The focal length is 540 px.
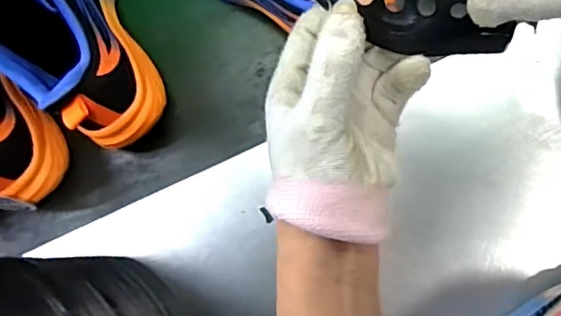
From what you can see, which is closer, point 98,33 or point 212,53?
point 98,33

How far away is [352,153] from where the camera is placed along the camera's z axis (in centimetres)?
26.2

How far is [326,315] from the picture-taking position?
272mm

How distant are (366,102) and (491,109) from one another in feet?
1.148

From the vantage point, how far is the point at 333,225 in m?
0.256

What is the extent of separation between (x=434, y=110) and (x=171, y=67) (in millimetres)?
291

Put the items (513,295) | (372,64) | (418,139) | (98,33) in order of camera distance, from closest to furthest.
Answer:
(372,64) → (513,295) → (98,33) → (418,139)

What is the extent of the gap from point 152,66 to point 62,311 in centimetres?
22.9

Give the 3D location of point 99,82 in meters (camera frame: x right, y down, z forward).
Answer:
(-0.133, -0.056, 0.436)

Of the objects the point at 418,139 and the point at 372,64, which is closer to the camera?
the point at 372,64

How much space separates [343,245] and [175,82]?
11.96 inches

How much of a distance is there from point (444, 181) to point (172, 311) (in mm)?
316

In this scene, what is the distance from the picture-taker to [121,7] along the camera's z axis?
1.753 feet

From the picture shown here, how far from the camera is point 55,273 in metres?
0.377

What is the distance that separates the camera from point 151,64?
503 millimetres

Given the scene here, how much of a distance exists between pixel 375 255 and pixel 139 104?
0.269 meters

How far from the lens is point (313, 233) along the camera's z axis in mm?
258

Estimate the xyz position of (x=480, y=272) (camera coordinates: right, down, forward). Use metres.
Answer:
(0.159, 0.090, 0.406)

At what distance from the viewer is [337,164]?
25.5cm

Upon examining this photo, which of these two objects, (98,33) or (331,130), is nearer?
(331,130)

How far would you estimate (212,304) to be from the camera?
0.468 m

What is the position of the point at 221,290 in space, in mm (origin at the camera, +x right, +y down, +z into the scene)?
(-48, 116, 477)

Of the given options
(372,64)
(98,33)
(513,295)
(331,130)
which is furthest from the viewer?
(98,33)
